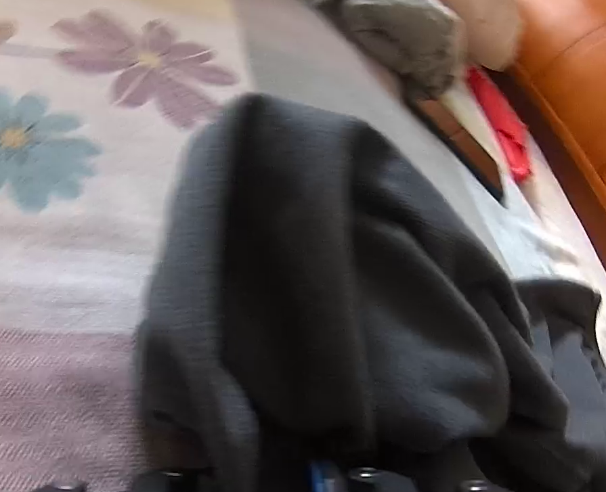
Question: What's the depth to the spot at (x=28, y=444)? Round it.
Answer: 0.12 meters

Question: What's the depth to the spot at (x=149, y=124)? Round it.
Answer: 0.23 meters

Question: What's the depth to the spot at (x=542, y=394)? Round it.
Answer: 0.18 meters

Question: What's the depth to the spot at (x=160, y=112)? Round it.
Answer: 0.24 meters

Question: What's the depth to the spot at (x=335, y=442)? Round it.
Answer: 0.12 meters

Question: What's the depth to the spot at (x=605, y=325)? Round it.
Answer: 0.55 meters

